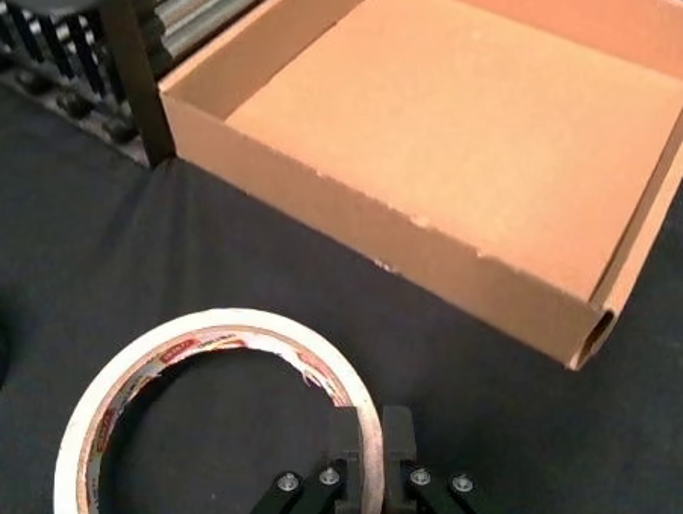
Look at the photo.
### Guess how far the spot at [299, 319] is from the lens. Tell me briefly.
9.0 in, roughly.

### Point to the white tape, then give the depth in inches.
[217, 328], 7.8 in

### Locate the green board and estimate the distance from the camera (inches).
I can't answer that: there isn't a green board in the photo.

